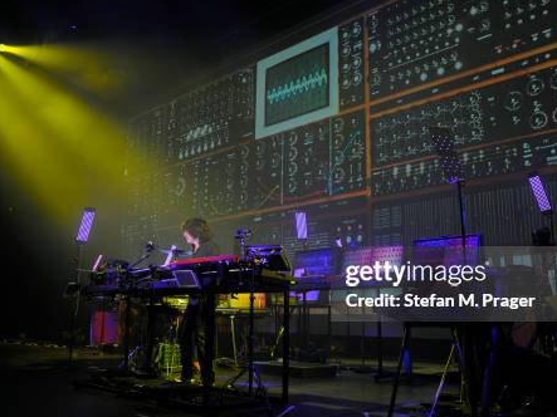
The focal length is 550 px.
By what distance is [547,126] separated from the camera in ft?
17.0

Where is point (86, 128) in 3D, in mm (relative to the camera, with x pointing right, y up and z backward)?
(-4162, 1727, -11644)

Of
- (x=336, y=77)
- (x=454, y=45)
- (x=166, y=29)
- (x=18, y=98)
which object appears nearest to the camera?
(x=454, y=45)

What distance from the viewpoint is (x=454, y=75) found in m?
5.97

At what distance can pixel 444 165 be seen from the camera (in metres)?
3.68

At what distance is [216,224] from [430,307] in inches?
238

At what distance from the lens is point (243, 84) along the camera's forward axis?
8.84 meters

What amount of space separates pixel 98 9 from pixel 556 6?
6.26 meters

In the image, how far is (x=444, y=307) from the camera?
299 centimetres

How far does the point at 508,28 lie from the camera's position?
220 inches

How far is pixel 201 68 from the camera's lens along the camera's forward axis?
9.78 meters

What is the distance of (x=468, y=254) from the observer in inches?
162

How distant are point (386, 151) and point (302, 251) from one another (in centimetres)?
156

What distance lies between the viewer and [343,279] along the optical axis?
5.79 meters

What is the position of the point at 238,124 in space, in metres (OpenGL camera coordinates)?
(-0.65, 1.35, -8.76)

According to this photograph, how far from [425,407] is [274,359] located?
316 centimetres

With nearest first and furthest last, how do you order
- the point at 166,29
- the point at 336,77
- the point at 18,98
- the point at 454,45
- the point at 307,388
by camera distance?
the point at 307,388 → the point at 454,45 → the point at 336,77 → the point at 166,29 → the point at 18,98

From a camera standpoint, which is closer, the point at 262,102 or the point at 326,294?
the point at 326,294

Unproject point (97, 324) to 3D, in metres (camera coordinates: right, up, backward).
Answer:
(-3.07, -1.97, -9.19)

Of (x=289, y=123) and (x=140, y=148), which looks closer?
(x=289, y=123)

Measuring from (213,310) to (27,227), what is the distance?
29.3ft

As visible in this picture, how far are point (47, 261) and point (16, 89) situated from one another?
11.6 feet
